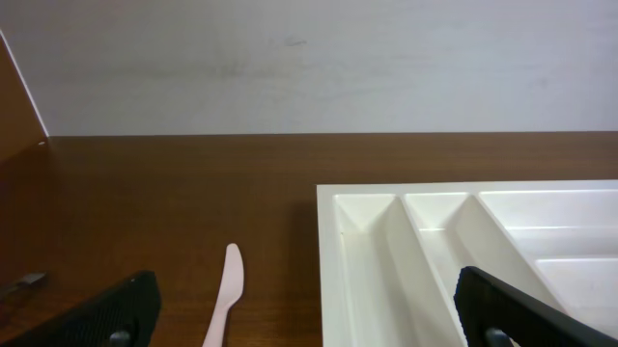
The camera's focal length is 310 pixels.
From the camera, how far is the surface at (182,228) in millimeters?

~376 millimetres

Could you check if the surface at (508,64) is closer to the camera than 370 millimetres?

no

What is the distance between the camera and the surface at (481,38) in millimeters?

~532 millimetres

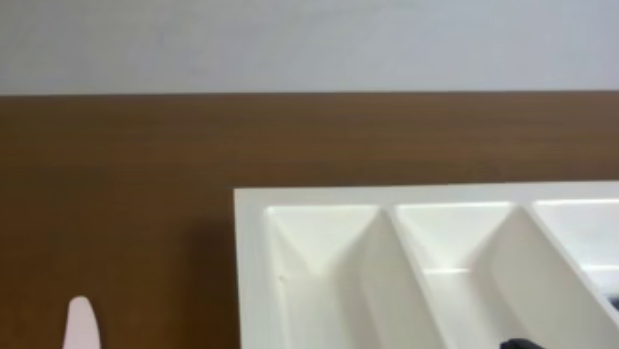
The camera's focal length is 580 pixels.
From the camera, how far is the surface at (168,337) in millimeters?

~315 millimetres

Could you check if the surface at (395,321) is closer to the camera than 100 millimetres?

no

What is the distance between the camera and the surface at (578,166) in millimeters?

~516 millimetres

